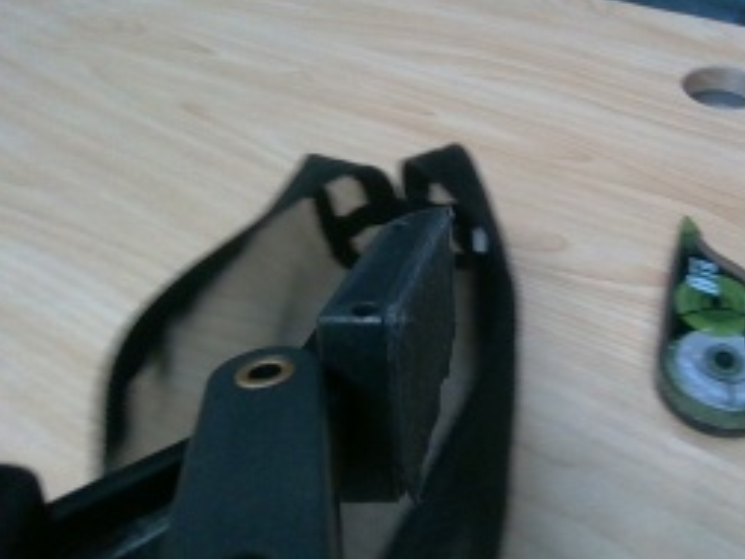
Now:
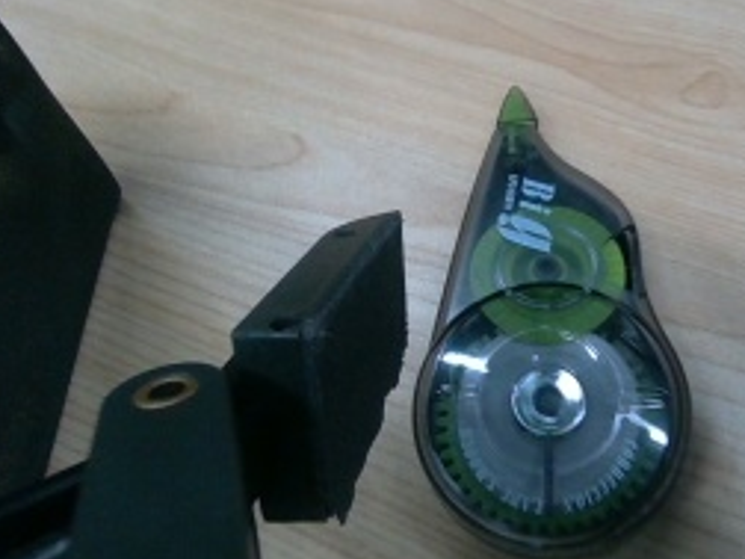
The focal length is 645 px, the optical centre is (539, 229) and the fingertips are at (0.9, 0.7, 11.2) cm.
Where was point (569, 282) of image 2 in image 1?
[728, 308]
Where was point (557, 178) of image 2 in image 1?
[716, 262]
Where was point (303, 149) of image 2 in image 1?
[564, 243]
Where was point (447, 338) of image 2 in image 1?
[668, 333]
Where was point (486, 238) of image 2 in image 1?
[681, 286]
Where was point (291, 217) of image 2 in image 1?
[563, 276]
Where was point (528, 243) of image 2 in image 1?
[705, 290]
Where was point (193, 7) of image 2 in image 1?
[487, 165]
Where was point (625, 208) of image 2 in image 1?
out of view
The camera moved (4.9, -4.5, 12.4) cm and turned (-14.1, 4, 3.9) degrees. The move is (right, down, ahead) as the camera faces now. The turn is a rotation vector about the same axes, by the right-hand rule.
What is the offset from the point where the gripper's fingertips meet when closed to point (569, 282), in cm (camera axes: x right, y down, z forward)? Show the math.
In image 1: (728, 308)
Lens distortion: small
Corrected for the turn = (728, 308) rotated by (14.1, -4, -3.9) degrees = (680, 137)
Disparity in y = 137 - 282 = -145 px
Pixels from centre = 137 - 229 = -92 px
Depth = (focal length * move down - pixels from centre * move ahead) / disparity = (645 * (-4.5) - (-92) * 12.4) / (-145) = (-2902.5 - (-1140.8)) / (-145) = -1761.7 / (-145) = 12.1 cm
Right of the camera = (x - centre x) * depth / focal length = (569 - 539) * 12.1 / 645 = 0.6 cm
Down from the camera = (y - centre y) * depth / focal length = (282 - 229) * 12.1 / 645 = 1.0 cm
Offset = (right, down, depth) - fingertips = (0.6, 1.0, 12.1) - (0.9, 0.7, 11.2) = (-0.3, 0.3, 0.9) cm
Would closing now pinch that exact spot? maybe
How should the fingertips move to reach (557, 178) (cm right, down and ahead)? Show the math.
In image 1: (716, 262)
Lens distortion: small
Corrected for the turn = (716, 262) rotated by (14.1, -4, -3.9) degrees = (668, 92)
Disparity in x = 668 - 557 = 111 px
Pixels from centre = 668 - 539 = 129 px
Depth = (focal length * move right - pixels from centre * move ahead) / disparity = (645 * 4.9 - 129 * 12.4) / 111 = (3160.5 - 1599.6) / 111 = 1560.9 / 111 = 14.1 cm
Right of the camera = (x - centre x) * depth / focal length = (557 - 539) * 14.1 / 645 = 0.4 cm
Down from the camera = (y - centre y) * depth / focal length = (178 - 229) * 14.1 / 645 = -1.1 cm
Offset = (right, down, depth) - fingertips = (0.4, -1.1, 14.1) - (0.9, 0.7, 11.2) = (-0.5, -1.8, 2.9) cm
Would closing now pinch that exact spot? no
